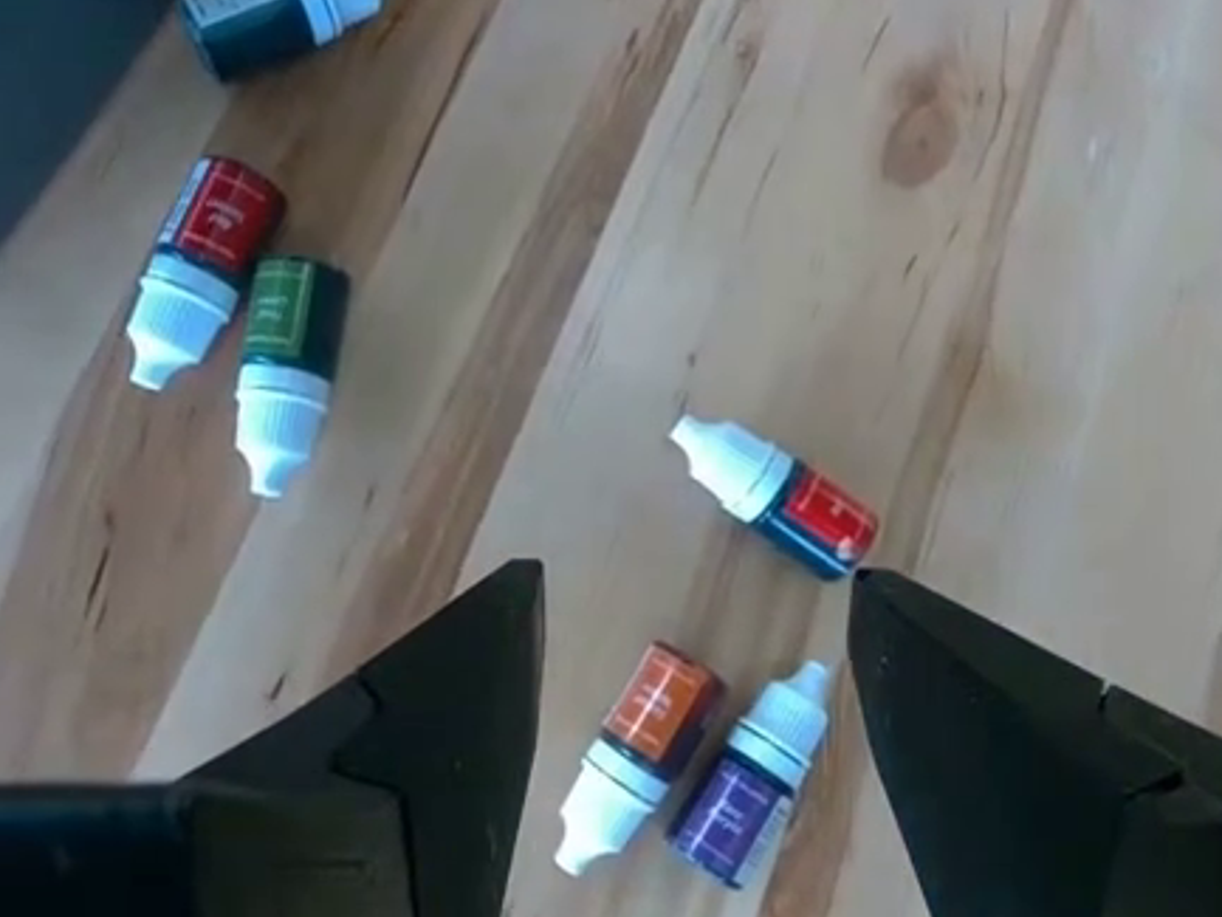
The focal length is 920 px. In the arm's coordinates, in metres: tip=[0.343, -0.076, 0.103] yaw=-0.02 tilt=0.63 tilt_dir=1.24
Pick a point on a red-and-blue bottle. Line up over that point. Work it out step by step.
Red-and-blue bottle: pixel (783, 503)
Going straight down, the gripper lands at: (585, 647)
Offset right in the image ≈ 0.039 m
Offset up in the image ≈ 0.029 m
Image right, in the arm's axes = (cos(yaw), sin(yaw)) = (cos(-0.02), sin(-0.02)) = (1.000, -0.020)
Image up, in the arm's axes = (-sin(yaw), cos(yaw)) = (0.020, 1.000)
Move = offset right × image right + offset up × image up = 0.039 × (1.000, -0.020) + 0.029 × (0.020, 1.000) = (0.040, 0.028) m
New position = tip + move = (0.343, -0.076) + (0.040, 0.028) = (0.383, -0.048) m
Distance to move = √(0.040² + 0.028²) = 0.049 m
Lined up to begin with (within 0.02 m)? 0.049 ≥ 0.02, so no
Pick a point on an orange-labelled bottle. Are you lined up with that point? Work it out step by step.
Orange-labelled bottle: pixel (639, 735)
Going straight down, the gripper lands at: (585, 647)
Offset right in the image ≈ 0.008 m
Offset up in the image ≈ -0.018 m
Image right, in the arm's axes = (cos(yaw), sin(yaw)) = (cos(-0.02), sin(-0.02)) = (1.000, -0.020)
Image up, in the arm's axes = (-sin(yaw), cos(yaw)) = (0.020, 1.000)
Move = offset right × image right + offset up × image up = 0.008 × (1.000, -0.020) + (-0.018) × (0.020, 1.000) = (0.008, -0.018) m
New position = tip + move = (0.343, -0.076) + (0.008, -0.018) = (0.351, -0.094) m
Distance to move = √(0.008² + (-0.018)²) = 0.01970 m
Lined up (within 0.02 m)? 0.01970 < 0.02, so yes
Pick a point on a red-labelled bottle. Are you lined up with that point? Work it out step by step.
Red-labelled bottle: pixel (196, 266)
Going straight down, the gripper lands at: (585, 647)
Offset right in the image ≈ -0.082 m
Offset up in the image ≈ 0.071 m
Image right, in the arm's axes = (cos(yaw), sin(yaw)) = (cos(-0.02), sin(-0.02)) = (1.000, -0.020)
Image up, in the arm's axes = (-sin(yaw), cos(yaw)) = (0.020, 1.000)
Move = offset right × image right + offset up × image up = -0.082 × (1.000, -0.020) + 0.071 × (0.020, 1.000) = (-0.081, 0.073) m
New position = tip + move = (0.343, -0.076) + (-0.081, 0.073) = (0.262, -0.003) m
Distance to move = √((-0.081)² + 0.073²) = 0.109 m
Lined up (within 0.02 m)? 0.109 ≥ 0.02, so no
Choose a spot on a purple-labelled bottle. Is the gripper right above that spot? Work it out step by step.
Purple-labelled bottle: pixel (746, 777)
Going straight down, the gripper lands at: (585, 647)
Offset right in the image ≈ 0.032 m
Offset up in the image ≈ -0.026 m
Image right, in the arm's axes = (cos(yaw), sin(yaw)) = (cos(-0.02), sin(-0.02)) = (1.000, -0.020)
Image up, in the arm's axes = (-sin(yaw), cos(yaw)) = (0.020, 1.000)
Move = offset right × image right + offset up × image up = 0.032 × (1.000, -0.020) + (-0.026) × (0.020, 1.000) = (0.031, -0.027) m
New position = tip + move = (0.343, -0.076) + (0.031, -0.027) = (0.374, -0.103) m
Distance to move = √(0.031² + (-0.027)²) = 0.041 m
Lined up (within 0.02 m)? 0.041 ≥ 0.02, so no
